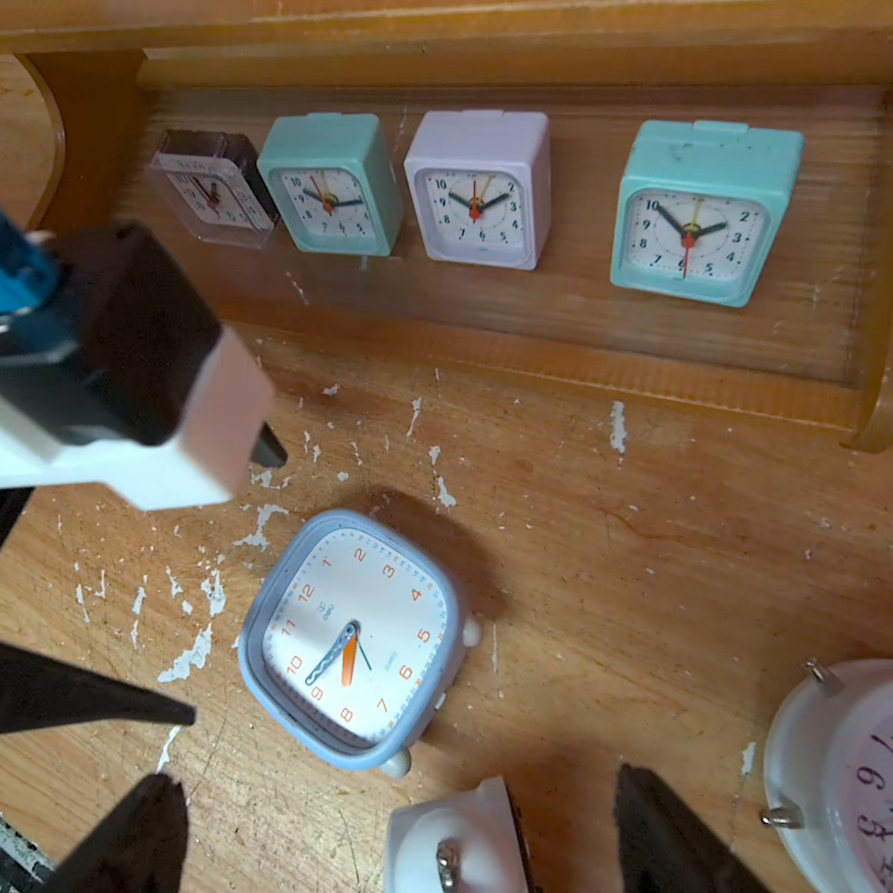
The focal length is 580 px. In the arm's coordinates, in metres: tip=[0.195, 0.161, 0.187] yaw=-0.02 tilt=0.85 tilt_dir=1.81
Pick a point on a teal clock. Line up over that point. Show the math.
Teal clock: at (710, 178)
Going straight down, the gripper lands at: (513, 741)
Offset right in the image ≈ 0.094 m
Offset up in the image ≈ 0.188 m
Image right, in the arm's axes = (cos(yaw), sin(yaw)) = (cos(-0.02), sin(-0.02)) = (1.000, -0.020)
Image up, in the arm's axes = (-sin(yaw), cos(yaw)) = (0.020, 1.000)
Move = offset right × image right + offset up × image up = 0.094 × (1.000, -0.020) + 0.188 × (0.020, 1.000) = (0.098, 0.186) m
Target = tip + move = (0.195, 0.161) + (0.098, 0.186) = (0.293, 0.347) m
Distance to move = √(0.098² + 0.186²) = 0.210 m
Lined up before moving (within 0.02 m)? 0.210 ≥ 0.02, so no
